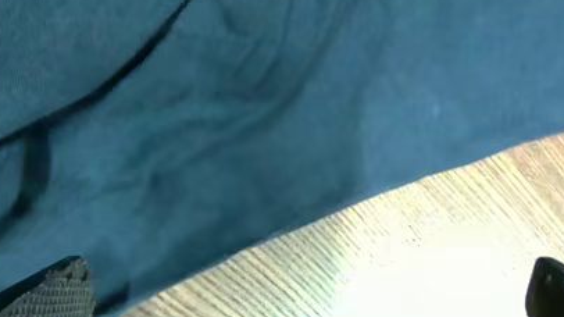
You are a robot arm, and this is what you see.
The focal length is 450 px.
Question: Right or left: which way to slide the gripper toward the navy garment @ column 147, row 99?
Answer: Left

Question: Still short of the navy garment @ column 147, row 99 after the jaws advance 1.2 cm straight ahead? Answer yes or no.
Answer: Yes

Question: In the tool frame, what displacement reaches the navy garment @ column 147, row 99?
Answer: Left: 3.8 cm, up: 3.0 cm, forward: 2.7 cm

